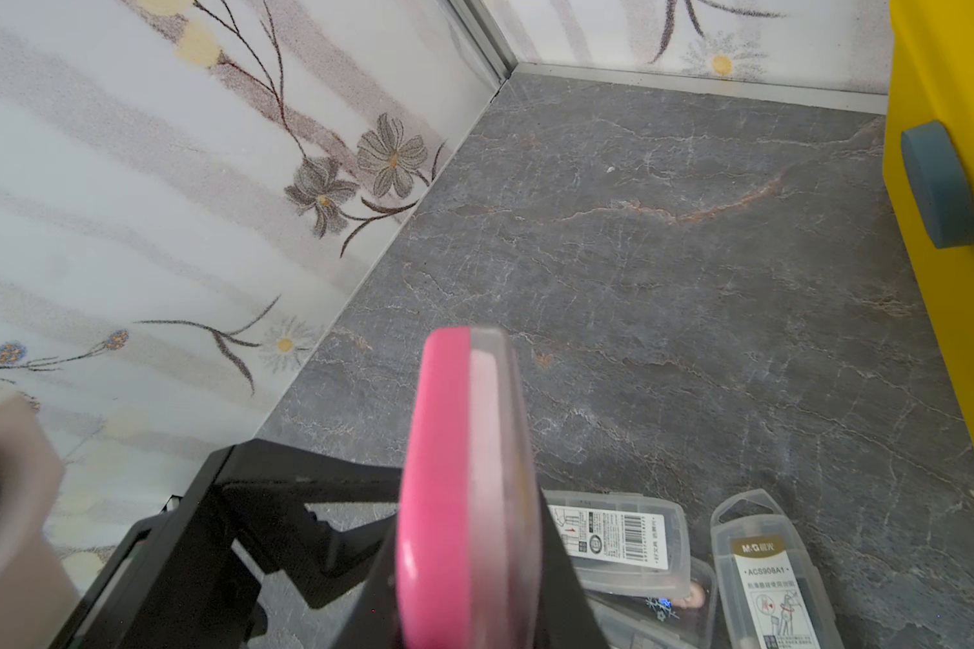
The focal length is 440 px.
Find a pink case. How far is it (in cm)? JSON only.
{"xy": [468, 504], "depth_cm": 6.0}
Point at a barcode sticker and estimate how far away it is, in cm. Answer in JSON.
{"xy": [615, 537], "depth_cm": 24.7}
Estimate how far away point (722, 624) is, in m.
0.23
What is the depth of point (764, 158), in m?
0.34
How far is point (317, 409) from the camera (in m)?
0.52
